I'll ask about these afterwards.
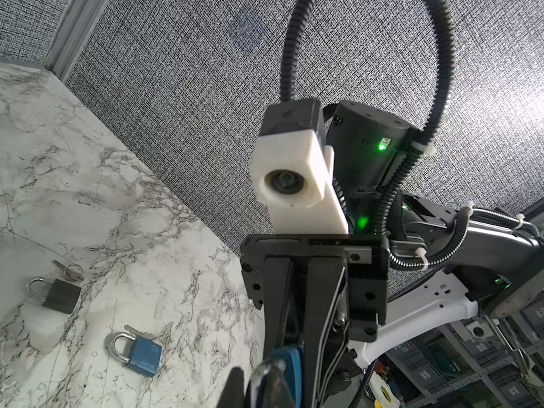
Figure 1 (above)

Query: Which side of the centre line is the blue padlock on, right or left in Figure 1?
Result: left
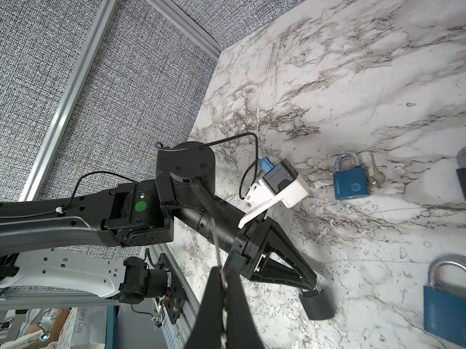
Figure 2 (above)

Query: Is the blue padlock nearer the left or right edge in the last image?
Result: right
